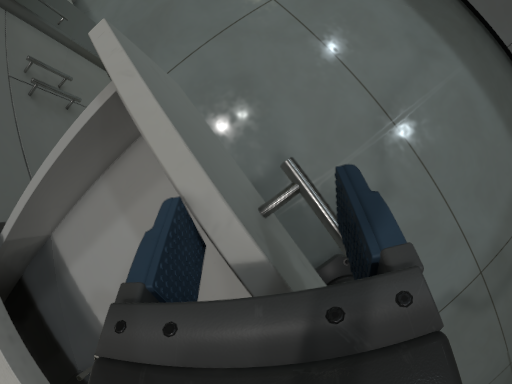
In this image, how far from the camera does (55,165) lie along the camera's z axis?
18.7cm

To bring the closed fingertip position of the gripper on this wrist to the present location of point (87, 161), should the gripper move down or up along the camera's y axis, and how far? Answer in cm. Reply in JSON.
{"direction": "up", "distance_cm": 3.9}

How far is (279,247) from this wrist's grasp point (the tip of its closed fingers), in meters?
0.047

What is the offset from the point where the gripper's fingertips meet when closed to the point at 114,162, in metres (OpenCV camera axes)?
(-0.158, -0.042, 0.126)

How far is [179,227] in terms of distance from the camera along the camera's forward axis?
0.116m

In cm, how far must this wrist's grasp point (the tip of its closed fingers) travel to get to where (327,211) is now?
7.0

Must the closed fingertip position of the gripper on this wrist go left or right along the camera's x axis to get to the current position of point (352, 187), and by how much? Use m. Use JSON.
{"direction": "right", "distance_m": 0.035}

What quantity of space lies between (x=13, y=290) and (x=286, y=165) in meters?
0.493

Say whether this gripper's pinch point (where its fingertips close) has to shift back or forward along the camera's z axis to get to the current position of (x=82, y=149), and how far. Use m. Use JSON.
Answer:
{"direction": "forward", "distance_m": 0.069}

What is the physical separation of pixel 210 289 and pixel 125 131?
0.173m

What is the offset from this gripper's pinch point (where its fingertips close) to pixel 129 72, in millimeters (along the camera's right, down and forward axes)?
(-81, -82, 5)

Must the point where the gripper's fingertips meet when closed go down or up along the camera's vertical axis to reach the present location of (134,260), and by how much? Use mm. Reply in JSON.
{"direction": "down", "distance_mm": 18}

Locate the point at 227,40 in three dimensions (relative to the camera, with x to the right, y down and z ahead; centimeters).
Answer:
(-12.8, -68.0, 104.1)

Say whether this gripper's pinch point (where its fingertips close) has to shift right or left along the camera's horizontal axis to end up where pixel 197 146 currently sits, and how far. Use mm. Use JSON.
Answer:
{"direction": "left", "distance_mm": 38}

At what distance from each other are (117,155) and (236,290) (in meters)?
0.185

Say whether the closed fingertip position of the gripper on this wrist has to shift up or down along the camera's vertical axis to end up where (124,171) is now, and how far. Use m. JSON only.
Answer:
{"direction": "up", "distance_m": 0.031}

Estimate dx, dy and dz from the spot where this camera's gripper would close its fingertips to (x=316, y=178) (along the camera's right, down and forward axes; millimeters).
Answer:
(225, -61, 845)

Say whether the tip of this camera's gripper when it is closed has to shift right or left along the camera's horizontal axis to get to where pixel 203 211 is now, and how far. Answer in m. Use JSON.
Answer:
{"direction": "left", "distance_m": 0.029}

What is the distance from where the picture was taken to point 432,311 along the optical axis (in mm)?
48

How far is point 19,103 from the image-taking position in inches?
14.36
